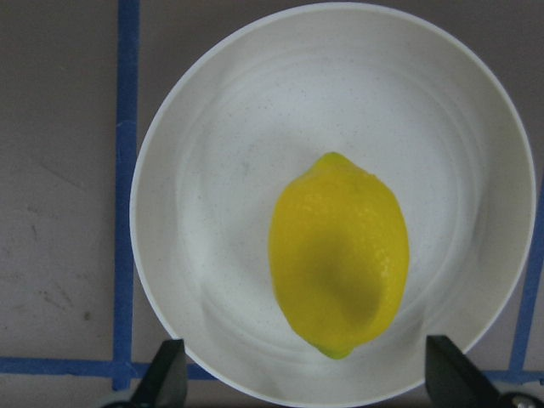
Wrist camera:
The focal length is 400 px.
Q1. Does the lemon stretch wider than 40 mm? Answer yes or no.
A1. Yes

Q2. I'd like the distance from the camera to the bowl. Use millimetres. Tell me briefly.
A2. 199 mm, roughly.

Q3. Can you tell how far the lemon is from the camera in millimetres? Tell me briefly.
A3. Maybe 154 mm.

